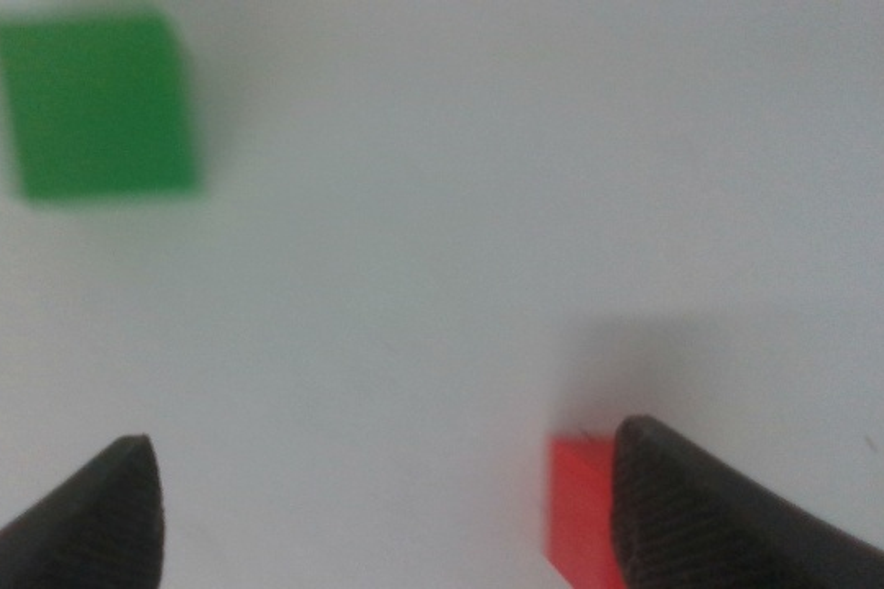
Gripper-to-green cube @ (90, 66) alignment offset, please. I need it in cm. 8.5 cm left / 5.6 cm up
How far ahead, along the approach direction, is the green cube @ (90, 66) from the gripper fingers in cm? 12.6 cm
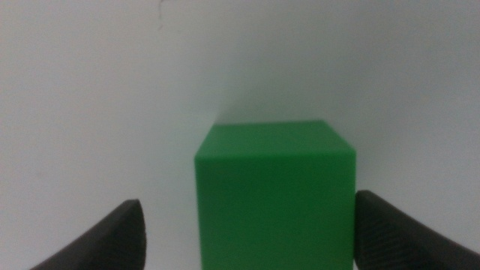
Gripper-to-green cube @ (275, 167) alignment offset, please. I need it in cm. 0.7 cm right / 2.3 cm up
